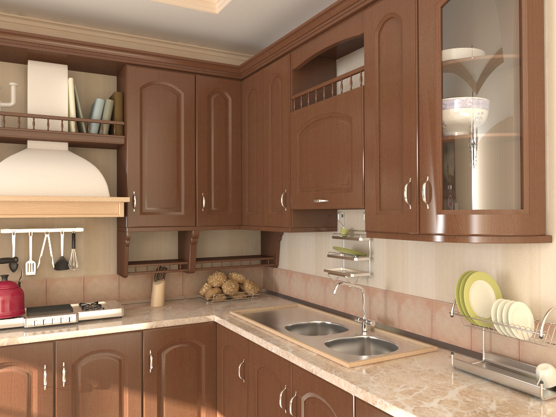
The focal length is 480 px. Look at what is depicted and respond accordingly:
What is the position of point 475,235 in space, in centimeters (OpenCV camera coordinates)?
(65, 9, 158)

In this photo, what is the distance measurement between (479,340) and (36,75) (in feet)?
8.27

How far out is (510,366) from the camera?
1.69 m

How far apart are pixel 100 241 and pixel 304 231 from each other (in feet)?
4.18

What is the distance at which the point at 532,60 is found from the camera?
158cm

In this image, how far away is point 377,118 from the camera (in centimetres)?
191

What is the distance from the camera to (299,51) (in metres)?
2.46

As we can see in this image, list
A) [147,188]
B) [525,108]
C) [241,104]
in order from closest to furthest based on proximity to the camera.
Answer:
1. [525,108]
2. [147,188]
3. [241,104]

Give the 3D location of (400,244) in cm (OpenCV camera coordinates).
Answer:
(57, 17, 222)

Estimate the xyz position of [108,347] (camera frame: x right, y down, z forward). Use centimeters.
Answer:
(-83, 68, 236)

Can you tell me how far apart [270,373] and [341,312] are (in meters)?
0.66

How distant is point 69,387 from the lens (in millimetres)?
2271

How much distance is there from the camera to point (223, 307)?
285cm

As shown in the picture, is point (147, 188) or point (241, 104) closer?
point (147, 188)

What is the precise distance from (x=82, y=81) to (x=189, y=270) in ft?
4.27

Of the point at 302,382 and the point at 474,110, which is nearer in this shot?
the point at 474,110

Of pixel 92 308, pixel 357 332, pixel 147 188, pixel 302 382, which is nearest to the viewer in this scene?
pixel 302 382

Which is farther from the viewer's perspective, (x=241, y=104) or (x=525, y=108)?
(x=241, y=104)

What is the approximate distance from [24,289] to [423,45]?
2.42 meters

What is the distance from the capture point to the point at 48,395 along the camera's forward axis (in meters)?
2.23

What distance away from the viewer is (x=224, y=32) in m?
2.94

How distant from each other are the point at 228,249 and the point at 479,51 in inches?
84.8

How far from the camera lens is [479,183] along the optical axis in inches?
62.6
